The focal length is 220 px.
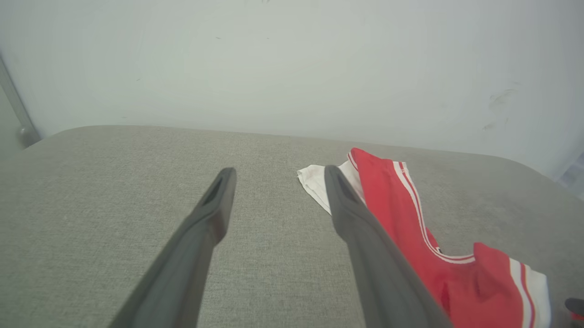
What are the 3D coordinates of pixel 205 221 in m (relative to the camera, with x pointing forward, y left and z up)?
(0.074, 0.028, -0.022)

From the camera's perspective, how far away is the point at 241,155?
15.21 inches

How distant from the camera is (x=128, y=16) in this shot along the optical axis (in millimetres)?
498

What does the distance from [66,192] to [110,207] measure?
2.86 inches

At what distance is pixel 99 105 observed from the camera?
60.3cm

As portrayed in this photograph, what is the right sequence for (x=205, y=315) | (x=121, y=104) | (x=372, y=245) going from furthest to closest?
(x=121, y=104), (x=205, y=315), (x=372, y=245)

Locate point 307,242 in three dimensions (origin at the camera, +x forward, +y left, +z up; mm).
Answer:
(247, -20, -95)

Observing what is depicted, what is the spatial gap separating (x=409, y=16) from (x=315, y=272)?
623 millimetres

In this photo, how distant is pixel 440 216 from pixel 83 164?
52.2 cm

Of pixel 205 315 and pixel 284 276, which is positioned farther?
pixel 284 276

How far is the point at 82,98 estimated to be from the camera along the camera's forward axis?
1.934ft

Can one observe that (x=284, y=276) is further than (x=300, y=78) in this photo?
No

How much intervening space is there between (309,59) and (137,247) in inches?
21.00

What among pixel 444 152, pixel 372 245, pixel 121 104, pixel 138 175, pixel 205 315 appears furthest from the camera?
pixel 121 104

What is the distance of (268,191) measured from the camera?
0.309 meters

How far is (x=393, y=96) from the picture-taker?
2.099 ft

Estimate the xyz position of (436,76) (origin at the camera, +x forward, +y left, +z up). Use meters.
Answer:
(0.616, -0.412, 0.228)

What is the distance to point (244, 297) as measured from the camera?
19.4 centimetres

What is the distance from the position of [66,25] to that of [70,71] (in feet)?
0.367

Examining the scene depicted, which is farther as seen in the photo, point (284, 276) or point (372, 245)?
point (284, 276)

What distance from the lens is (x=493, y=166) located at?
49.5 cm

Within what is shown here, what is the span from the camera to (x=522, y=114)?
692 millimetres

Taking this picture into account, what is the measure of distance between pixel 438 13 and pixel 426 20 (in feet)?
0.107
